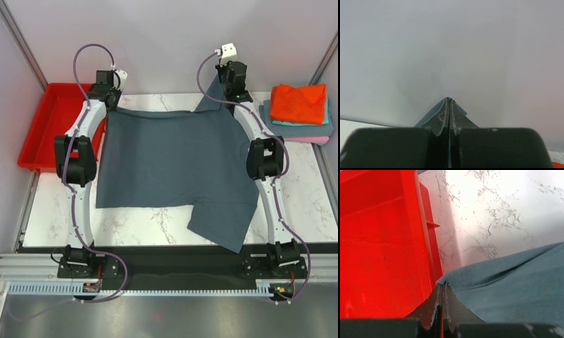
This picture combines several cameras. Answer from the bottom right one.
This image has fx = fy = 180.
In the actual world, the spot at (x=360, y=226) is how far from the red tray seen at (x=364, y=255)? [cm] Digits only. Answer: 4.7
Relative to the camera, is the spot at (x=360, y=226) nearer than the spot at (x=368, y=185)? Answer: no
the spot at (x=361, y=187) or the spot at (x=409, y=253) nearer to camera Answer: spot at (x=361, y=187)
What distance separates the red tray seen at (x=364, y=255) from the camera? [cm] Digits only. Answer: 28.8
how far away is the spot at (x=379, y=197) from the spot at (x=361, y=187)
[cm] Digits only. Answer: 3.4
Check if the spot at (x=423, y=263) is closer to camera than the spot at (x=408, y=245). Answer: yes
